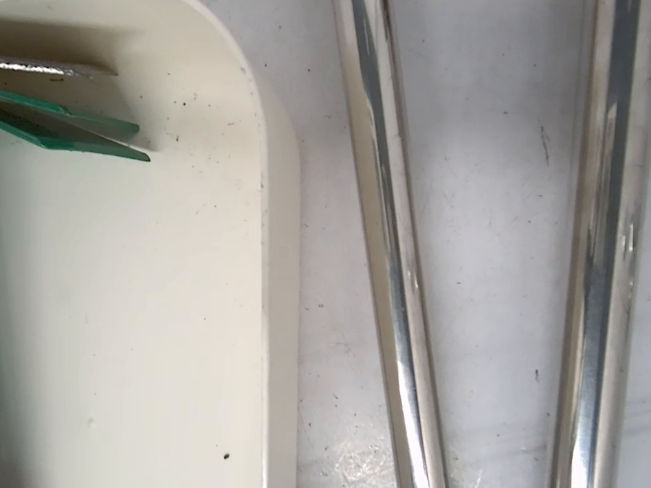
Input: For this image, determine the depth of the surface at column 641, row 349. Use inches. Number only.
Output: 7.6
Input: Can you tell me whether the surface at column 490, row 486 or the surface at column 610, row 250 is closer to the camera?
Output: surface at column 610, row 250
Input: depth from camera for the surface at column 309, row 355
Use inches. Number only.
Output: 8.6
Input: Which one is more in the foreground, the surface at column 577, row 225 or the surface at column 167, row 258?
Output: surface at column 577, row 225
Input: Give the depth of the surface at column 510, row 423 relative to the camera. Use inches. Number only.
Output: 8.0
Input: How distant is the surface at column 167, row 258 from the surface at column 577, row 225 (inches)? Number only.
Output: 6.8
